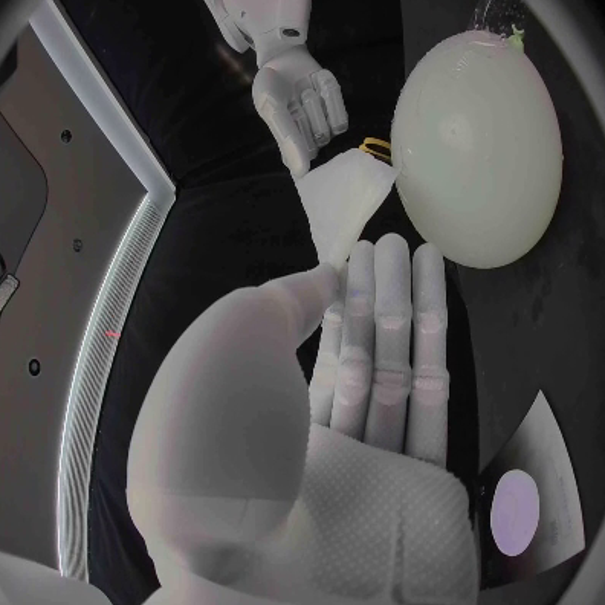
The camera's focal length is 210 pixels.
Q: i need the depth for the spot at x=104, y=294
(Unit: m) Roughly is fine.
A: approx. 1.01 m
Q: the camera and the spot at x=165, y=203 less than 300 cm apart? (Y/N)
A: Y
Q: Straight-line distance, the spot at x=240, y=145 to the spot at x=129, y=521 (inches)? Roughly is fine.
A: approx. 74 in
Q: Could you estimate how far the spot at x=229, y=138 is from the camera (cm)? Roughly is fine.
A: approx. 113 cm
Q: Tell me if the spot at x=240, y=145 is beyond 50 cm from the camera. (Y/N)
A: Y
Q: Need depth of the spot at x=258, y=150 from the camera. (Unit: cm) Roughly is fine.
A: approx. 117 cm
